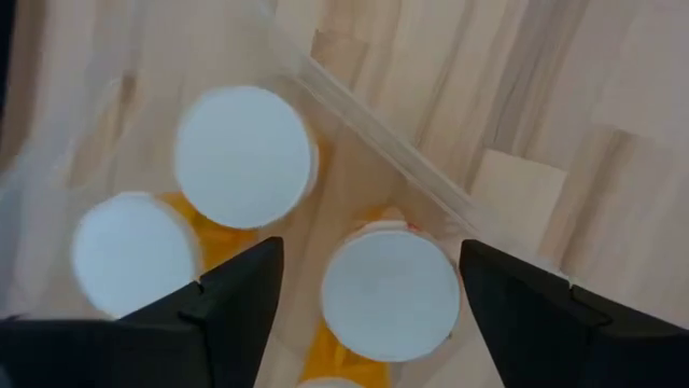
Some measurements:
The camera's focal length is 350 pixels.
how about the medicine bottles at pixel (244, 157), is it farther than 60 mm from the camera
Write 1 for yes and 0 for no. 1
how about the surface at (610, 72), is it farther than 90 mm from the camera
Write 1 for yes and 0 for no. 1
how about the surface at (230, 186), is it farther than 200 mm from the camera
Write 1 for yes and 0 for no. 0
how about the surface at (333, 277), is it farther than 70 mm from the camera
Write 1 for yes and 0 for no. 1
how about the surface at (194, 134), is it farther than 50 mm from the camera
Write 1 for yes and 0 for no. 1
how about the surface at (60, 253), is it farther than 400 mm from the camera
Write 1 for yes and 0 for no. 0
